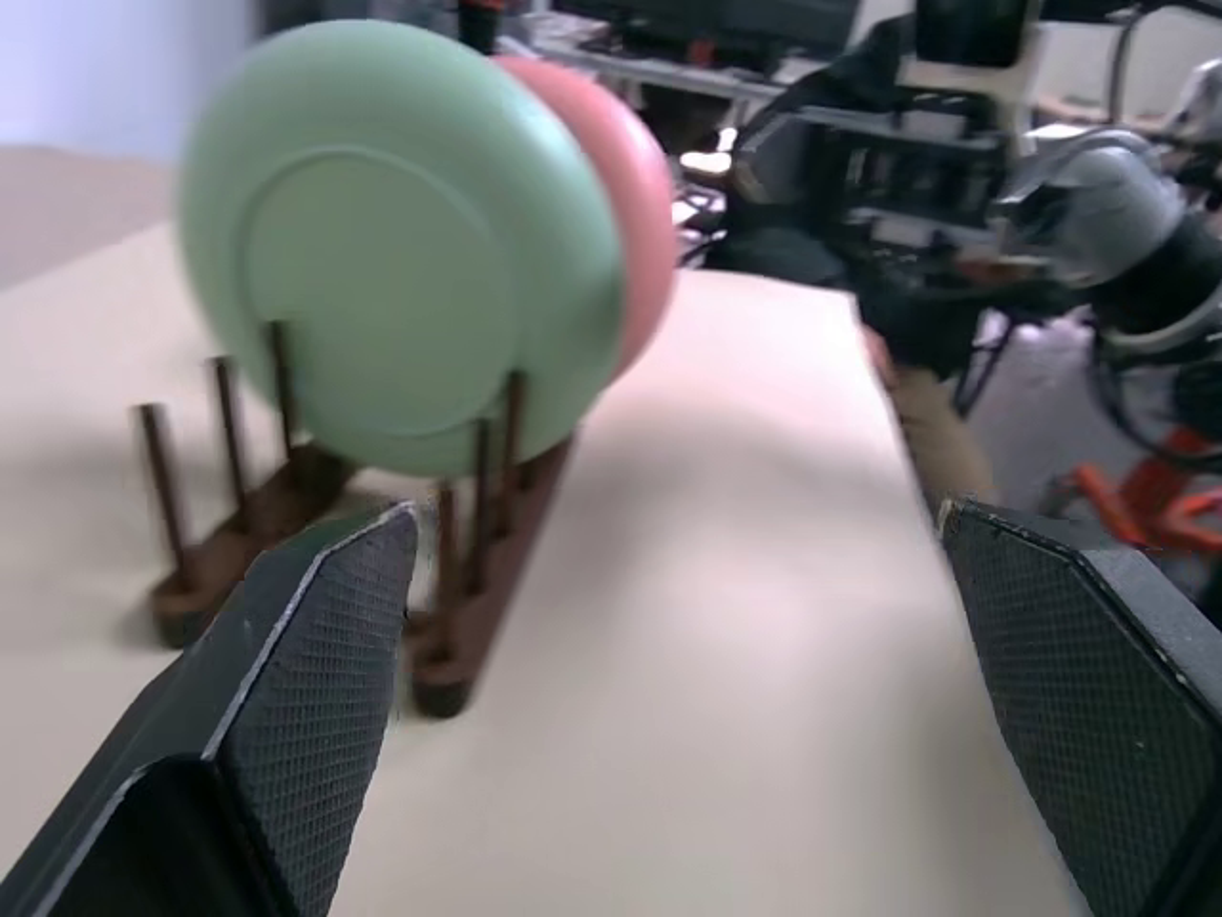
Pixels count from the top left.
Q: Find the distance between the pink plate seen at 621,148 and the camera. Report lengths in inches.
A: 12.6 inches, roughly.
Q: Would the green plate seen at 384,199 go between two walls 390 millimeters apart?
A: Yes.
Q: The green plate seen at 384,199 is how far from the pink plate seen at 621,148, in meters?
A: 0.114 meters
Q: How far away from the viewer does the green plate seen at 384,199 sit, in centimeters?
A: That's 25.7 centimeters.
